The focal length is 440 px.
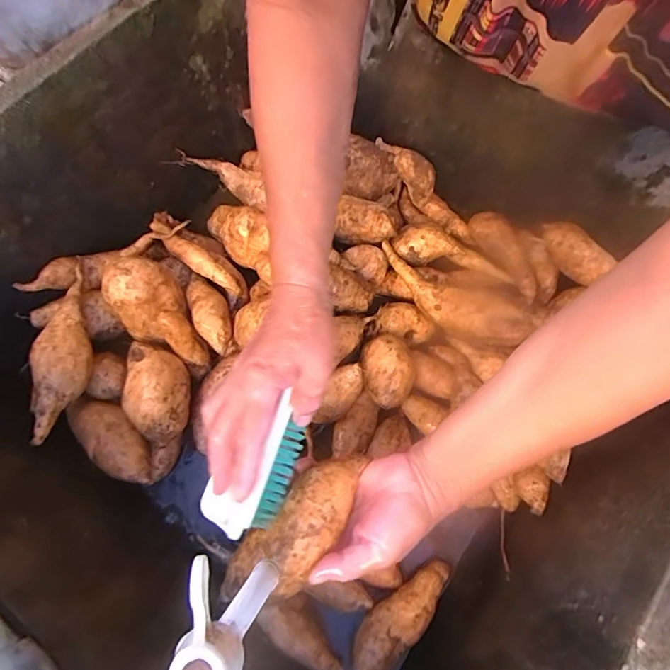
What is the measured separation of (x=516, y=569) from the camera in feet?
1.19

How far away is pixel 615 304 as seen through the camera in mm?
266

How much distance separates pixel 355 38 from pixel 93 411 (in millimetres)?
407

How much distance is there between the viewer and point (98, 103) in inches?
16.91

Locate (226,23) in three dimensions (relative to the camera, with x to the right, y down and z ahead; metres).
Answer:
(-0.121, -0.348, 0.491)

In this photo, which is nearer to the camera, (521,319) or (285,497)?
(285,497)

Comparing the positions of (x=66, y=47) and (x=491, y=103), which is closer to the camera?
(x=66, y=47)

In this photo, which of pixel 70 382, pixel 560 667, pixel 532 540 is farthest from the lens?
pixel 70 382

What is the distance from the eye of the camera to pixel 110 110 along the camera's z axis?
1.453 ft

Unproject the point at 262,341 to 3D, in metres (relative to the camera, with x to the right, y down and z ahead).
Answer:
(-0.050, 0.005, 0.305)

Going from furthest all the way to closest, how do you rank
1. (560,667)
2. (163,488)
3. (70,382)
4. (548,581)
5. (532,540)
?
1. (163,488)
2. (70,382)
3. (532,540)
4. (548,581)
5. (560,667)

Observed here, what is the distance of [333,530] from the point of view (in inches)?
12.85

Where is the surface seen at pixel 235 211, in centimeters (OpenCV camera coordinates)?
(-11.3, -14.1, 50.1)

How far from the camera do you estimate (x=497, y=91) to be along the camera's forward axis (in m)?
0.45

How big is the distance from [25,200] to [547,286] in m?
0.54

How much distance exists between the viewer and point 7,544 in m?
0.29

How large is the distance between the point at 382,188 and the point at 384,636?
1.560ft

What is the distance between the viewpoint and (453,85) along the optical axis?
473 mm

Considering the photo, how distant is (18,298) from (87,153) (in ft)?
0.55

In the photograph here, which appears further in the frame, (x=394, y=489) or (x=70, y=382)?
(x=70, y=382)

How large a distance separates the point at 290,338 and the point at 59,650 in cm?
22.3

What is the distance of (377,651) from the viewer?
37.5 cm

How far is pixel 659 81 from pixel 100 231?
1.669 ft
